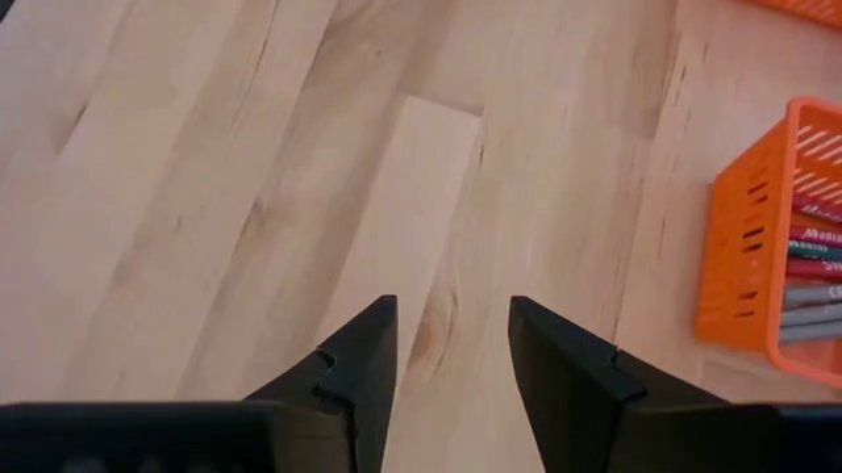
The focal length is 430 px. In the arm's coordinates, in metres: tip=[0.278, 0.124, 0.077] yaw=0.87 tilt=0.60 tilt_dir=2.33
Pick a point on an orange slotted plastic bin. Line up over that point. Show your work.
Orange slotted plastic bin: at (791, 163)
Where the gripper would land: (426, 327)
Error right in the image ~ 0.140 m
Error up in the image ~ 0.062 m
Image right, in the arm's axes = (cos(yaw), sin(yaw)) = (cos(0.87), sin(0.87)) = (0.645, 0.764)
Image up, in the arm's axes = (-sin(yaw), cos(yaw)) = (-0.764, 0.645)
Move = error right * image right + error up * image up = 0.140 * (0.645, 0.764) + 0.062 * (-0.764, 0.645) = (0.043, 0.147) m
Goal = tip + move = (0.278, 0.124) + (0.043, 0.147) = (0.321, 0.271) m
Length of the move = sqrt(0.043**2 + 0.147**2) = 0.153 m
Lined up already (within 0.02 m)? 0.153 >= 0.02, so no
